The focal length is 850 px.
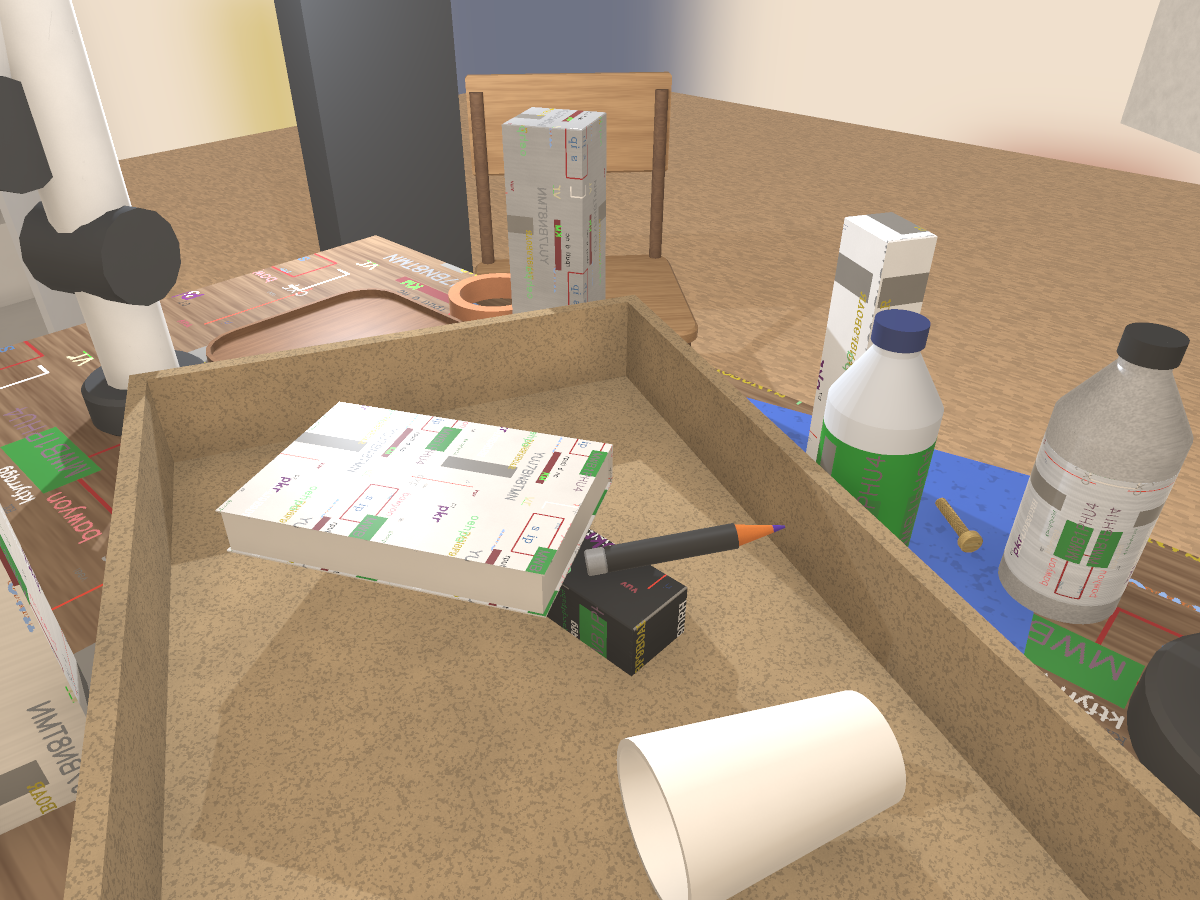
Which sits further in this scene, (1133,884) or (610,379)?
(610,379)

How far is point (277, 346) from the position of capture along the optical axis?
81.5cm

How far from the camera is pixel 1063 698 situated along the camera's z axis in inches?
14.71

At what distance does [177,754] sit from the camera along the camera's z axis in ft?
1.419

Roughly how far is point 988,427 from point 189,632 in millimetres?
2121

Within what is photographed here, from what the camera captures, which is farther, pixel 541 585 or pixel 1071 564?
pixel 1071 564

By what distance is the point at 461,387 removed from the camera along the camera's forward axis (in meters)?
0.711

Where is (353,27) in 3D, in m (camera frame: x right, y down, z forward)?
(-0.426, -0.730, 1.470)

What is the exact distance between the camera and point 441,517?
484 millimetres

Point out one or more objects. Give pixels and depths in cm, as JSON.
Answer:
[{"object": "book", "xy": [426, 505], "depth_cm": 49.3}, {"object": "bottle", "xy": [884, 422], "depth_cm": 47.7}]

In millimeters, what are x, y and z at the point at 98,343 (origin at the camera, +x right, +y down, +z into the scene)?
(-390, -83, 661)

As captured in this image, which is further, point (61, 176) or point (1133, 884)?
point (61, 176)

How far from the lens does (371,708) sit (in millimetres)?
457

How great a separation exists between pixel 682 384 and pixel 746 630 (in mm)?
220

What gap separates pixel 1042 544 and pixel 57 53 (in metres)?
0.693

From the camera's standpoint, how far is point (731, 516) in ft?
1.960

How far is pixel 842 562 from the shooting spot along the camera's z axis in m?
0.500

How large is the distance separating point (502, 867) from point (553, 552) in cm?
15.4
